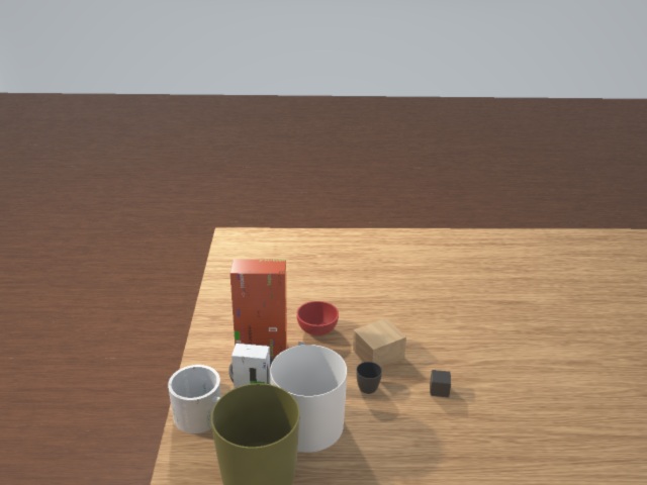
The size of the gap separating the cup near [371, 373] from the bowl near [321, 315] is 12.8 centimeters.
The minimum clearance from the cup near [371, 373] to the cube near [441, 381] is 9.2 centimeters.
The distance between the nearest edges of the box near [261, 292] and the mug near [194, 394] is 11.4 centimeters.
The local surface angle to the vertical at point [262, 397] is 2 degrees.
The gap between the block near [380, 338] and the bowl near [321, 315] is 5.1 centimeters.
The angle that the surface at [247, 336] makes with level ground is 90 degrees.
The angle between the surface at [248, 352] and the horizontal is 2 degrees.
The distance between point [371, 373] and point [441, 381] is 13.1 centimeters.
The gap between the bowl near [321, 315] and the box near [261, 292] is 3.2 centimeters.
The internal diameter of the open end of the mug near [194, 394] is 7.7 centimeters.
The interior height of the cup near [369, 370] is 3.7 centimeters.
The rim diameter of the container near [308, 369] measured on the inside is 12.4 centimeters.
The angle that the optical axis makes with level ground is 30 degrees.
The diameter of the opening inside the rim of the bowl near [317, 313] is 8.1 centimeters.
